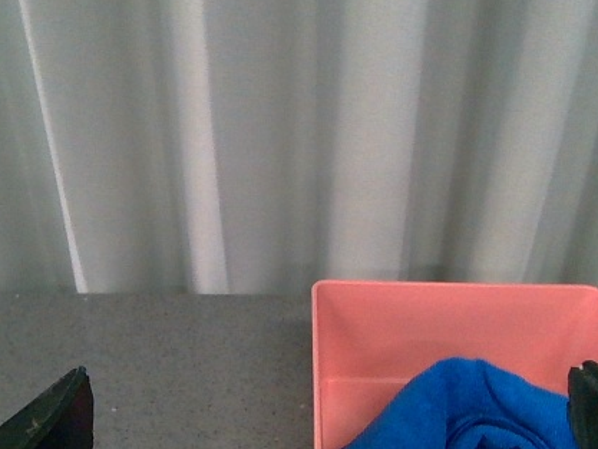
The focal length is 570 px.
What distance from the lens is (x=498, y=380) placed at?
1.457 ft

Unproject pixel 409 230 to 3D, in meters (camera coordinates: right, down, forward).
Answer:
(0.123, 0.007, 0.648)

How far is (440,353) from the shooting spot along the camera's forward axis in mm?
544

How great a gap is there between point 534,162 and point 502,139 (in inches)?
1.56

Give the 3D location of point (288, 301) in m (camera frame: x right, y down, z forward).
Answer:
(-0.013, 0.093, 0.685)

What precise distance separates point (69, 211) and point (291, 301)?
0.275 m

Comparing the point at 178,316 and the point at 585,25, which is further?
the point at 178,316

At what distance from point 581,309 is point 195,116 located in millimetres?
405

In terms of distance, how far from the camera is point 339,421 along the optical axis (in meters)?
0.504

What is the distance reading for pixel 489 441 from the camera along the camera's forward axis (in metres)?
0.415

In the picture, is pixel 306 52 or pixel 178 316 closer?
pixel 306 52

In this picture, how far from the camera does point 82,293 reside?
0.689 m

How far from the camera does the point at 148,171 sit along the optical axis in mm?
657

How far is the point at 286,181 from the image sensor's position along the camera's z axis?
2.142ft

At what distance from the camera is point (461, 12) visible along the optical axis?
0.578 meters

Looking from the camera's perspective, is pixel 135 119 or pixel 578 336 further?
pixel 135 119

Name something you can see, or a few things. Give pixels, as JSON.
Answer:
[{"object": "salmon-pink bin", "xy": [445, 319]}]

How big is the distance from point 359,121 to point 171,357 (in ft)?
1.024
